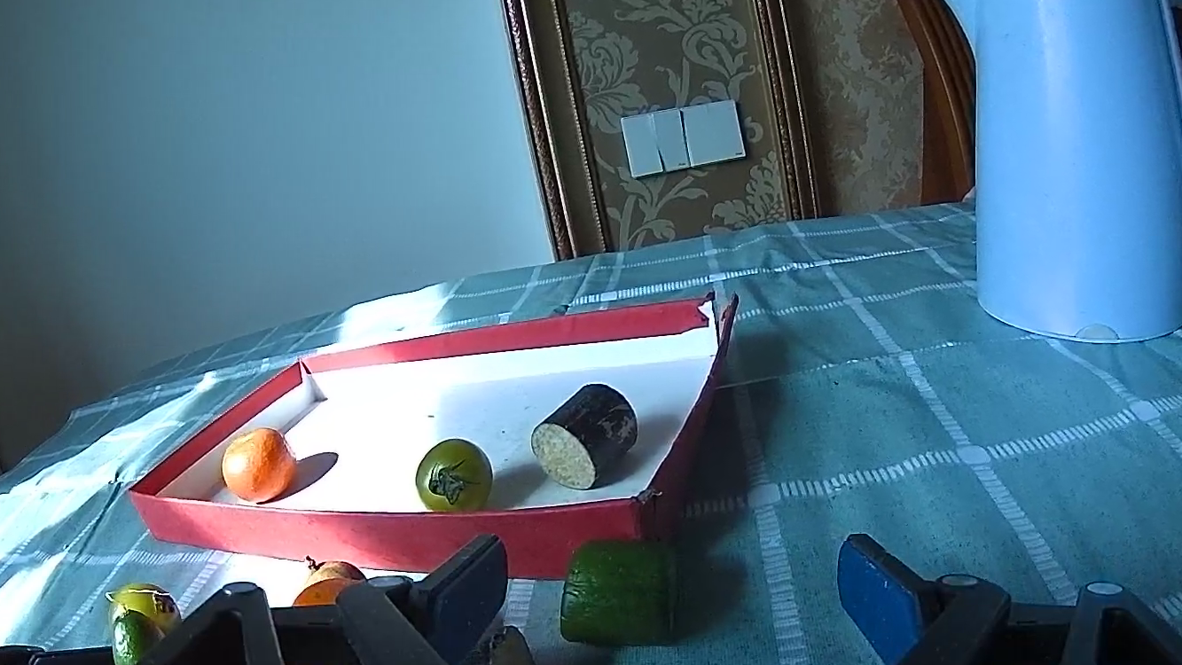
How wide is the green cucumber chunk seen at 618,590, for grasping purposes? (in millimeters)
It measures about 33 mm.
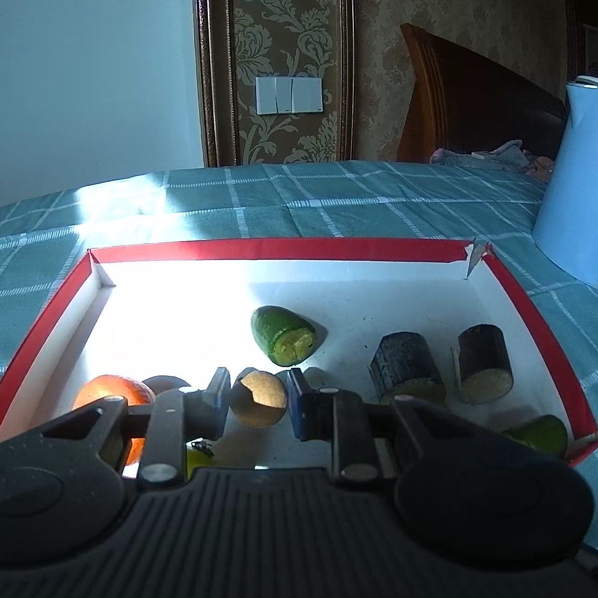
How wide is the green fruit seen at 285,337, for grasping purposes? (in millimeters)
It measures about 27 mm.
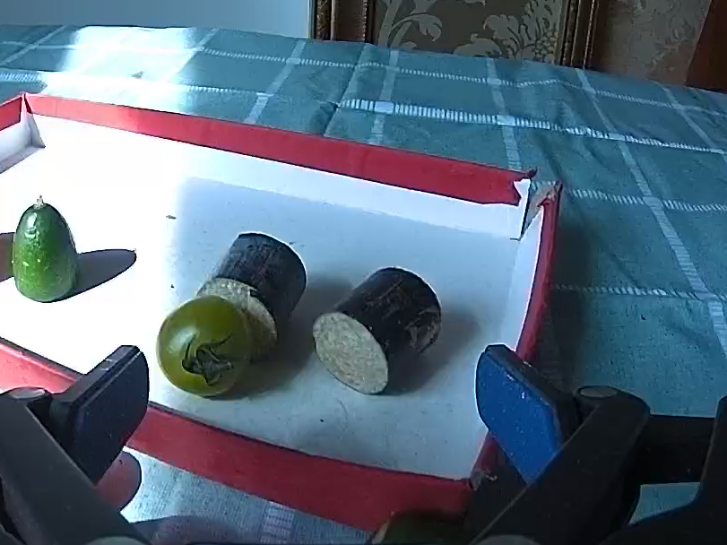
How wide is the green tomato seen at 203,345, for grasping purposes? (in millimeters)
It measures about 32 mm.
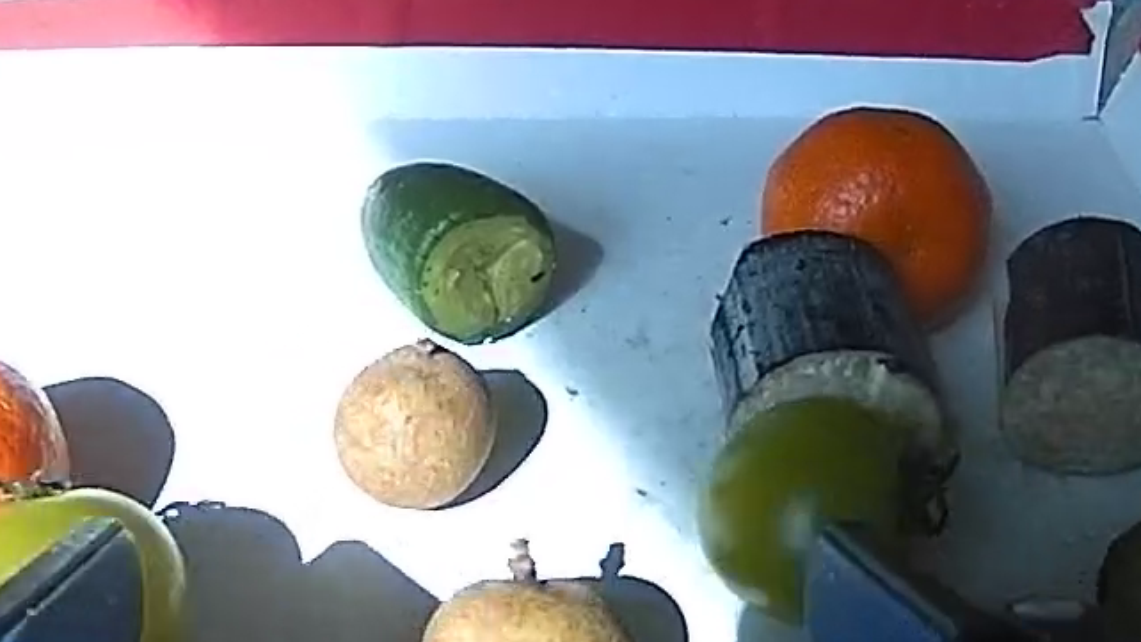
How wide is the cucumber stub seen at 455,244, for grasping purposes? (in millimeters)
It measures about 39 mm.
